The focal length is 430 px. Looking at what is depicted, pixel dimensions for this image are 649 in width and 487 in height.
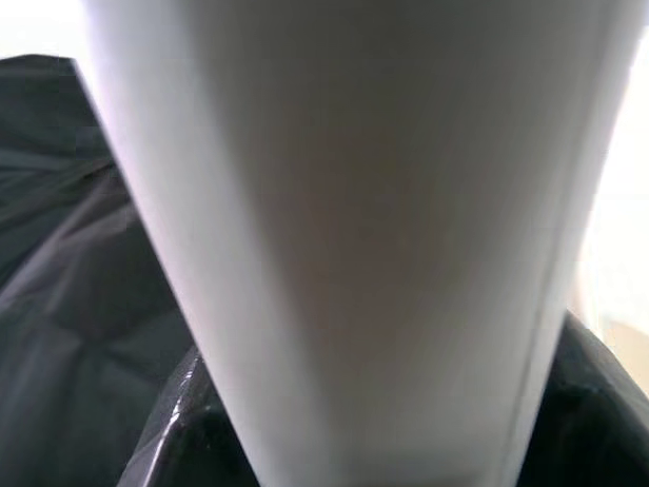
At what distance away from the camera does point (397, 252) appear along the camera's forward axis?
5.1 cm

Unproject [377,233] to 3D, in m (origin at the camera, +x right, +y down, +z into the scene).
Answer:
(0.006, -0.001, 0.050)

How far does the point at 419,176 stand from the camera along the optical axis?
4.7cm

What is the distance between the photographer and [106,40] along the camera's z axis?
0.05 m

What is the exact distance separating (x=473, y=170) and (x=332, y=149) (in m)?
0.02

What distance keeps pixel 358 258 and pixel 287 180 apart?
13 mm

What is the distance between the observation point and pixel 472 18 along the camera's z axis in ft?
0.14

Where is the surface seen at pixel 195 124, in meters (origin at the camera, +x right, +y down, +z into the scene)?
(-0.015, -0.014, 0.050)

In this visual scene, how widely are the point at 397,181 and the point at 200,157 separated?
23mm

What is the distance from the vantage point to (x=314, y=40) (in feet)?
0.14

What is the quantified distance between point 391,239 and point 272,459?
37 millimetres

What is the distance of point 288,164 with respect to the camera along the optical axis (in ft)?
0.16

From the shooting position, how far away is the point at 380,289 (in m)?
0.05

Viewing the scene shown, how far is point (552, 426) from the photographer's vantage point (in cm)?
6.0

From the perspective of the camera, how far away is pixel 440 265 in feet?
0.17

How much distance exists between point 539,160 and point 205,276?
0.154 ft

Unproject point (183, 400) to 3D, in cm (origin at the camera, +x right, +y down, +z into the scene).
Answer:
(-2.1, 2.3, 6.3)

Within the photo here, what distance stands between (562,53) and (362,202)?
3.0cm

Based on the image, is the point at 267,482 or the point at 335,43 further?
the point at 267,482
